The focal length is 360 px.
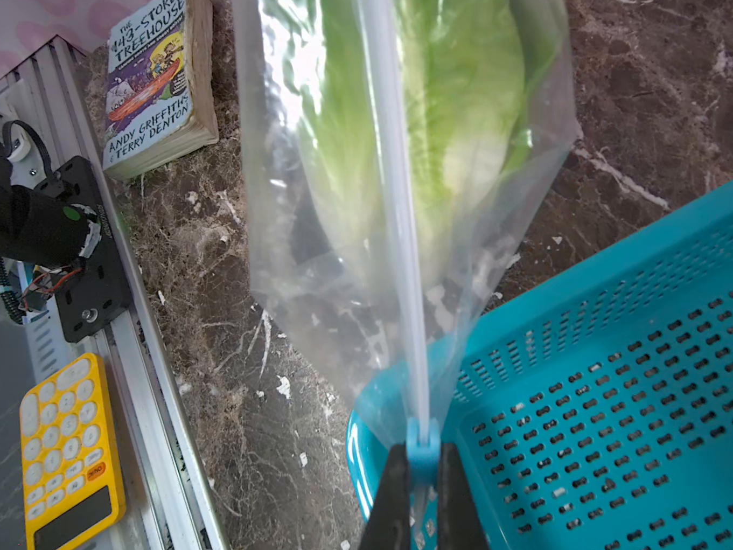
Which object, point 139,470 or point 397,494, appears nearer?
point 397,494

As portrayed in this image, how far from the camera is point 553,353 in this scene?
232 millimetres

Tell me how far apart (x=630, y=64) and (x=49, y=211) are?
0.539 metres

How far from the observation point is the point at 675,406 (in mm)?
213

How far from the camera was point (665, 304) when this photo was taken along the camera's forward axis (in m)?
0.225

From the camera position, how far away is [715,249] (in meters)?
0.178

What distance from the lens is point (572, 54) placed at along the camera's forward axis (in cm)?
29.4

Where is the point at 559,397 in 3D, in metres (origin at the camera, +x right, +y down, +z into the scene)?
(0.135, 0.080, 0.239)

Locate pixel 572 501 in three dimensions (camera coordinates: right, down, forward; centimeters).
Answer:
(13.5, 13.8, 22.5)

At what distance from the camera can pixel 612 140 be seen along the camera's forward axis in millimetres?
267

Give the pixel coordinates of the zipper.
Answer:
(399, 186)

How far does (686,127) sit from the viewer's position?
249 mm

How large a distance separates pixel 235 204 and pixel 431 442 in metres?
0.347

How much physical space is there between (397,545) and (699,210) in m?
0.186

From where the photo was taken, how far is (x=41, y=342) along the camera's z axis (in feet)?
1.382

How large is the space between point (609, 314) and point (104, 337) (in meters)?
0.444

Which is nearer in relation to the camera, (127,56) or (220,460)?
(220,460)

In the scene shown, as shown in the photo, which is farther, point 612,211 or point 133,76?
point 133,76

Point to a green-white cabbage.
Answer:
(443, 90)
